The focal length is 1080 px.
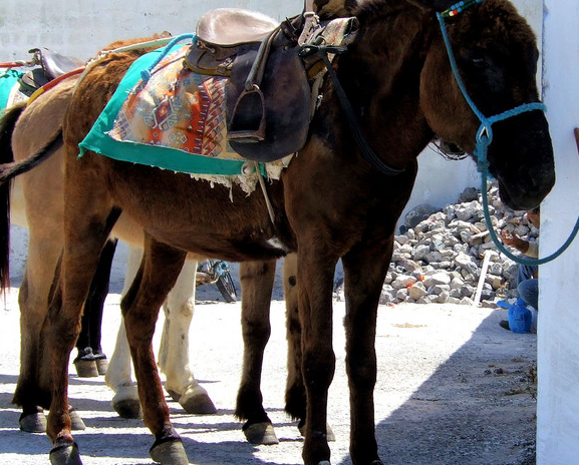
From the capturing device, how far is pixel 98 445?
5.91m

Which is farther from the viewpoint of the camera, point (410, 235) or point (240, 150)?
point (410, 235)

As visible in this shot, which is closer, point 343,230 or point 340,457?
point 343,230

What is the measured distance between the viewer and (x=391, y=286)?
1170cm

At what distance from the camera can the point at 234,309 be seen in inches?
441

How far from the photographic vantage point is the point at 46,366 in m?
6.23

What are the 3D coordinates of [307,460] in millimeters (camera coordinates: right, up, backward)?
(76, -956, -4561)

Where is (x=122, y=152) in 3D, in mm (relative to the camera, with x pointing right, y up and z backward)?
(-778, 373, -5038)

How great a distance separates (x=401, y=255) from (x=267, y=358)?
4047mm

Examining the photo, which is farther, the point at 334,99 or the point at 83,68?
the point at 83,68

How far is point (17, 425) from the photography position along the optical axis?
643cm

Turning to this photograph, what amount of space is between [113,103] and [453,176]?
7907 mm

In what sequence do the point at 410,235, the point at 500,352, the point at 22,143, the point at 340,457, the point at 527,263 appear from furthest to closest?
the point at 410,235
the point at 500,352
the point at 22,143
the point at 340,457
the point at 527,263

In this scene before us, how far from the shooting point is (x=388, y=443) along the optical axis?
571 centimetres

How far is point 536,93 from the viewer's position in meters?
4.01

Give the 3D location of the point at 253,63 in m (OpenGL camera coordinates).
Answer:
(-0.16, 0.74, -4.68)

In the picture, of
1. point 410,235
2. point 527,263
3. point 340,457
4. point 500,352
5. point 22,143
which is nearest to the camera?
point 527,263

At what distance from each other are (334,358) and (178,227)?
3.37 ft

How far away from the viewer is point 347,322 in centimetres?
477

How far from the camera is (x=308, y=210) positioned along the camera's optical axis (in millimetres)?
4460

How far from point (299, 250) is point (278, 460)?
1449mm

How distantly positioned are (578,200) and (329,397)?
2976 millimetres

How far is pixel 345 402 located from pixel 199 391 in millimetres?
904
